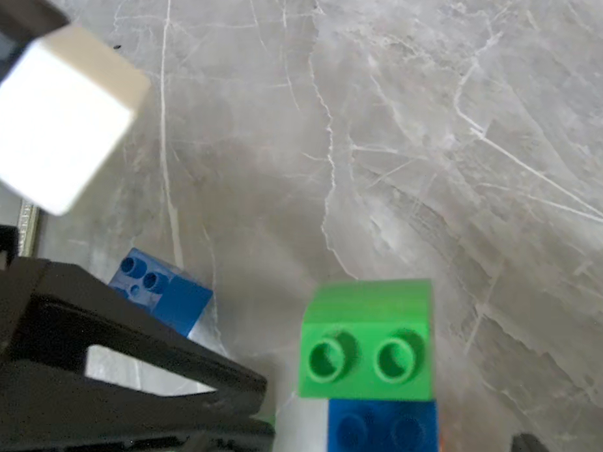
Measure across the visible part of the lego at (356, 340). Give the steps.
Physical size: about 3.2 cm
Edge pixels: (301, 340), (432, 340)
Size in pixels = 432 - 301 = 131 px
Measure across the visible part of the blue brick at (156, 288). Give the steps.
Physical size: about 4.7 cm
Edge pixels: (120, 265), (200, 315)
Size in pixels = sqrt((200 - 120)^2 + (315 - 265)^2) = 94 px
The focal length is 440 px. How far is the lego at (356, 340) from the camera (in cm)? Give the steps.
Distance = focal length * physical size / size in pixels = 440 * 3.2 / 131 = 10.7 cm
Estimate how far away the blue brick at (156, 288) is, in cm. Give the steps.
Distance = focal length * physical size / size in pixels = 440 * 4.7 / 94 = 22.0 cm
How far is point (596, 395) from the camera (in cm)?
20.0
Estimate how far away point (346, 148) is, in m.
0.269
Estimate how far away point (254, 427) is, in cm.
14.1
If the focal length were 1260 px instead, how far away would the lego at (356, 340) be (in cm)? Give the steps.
Distance = focal length * physical size / size in pixels = 1260 * 3.2 / 131 = 30.8 cm
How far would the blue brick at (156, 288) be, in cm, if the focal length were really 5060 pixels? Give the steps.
Distance = focal length * physical size / size in pixels = 5060 * 4.7 / 94 = 253.0 cm
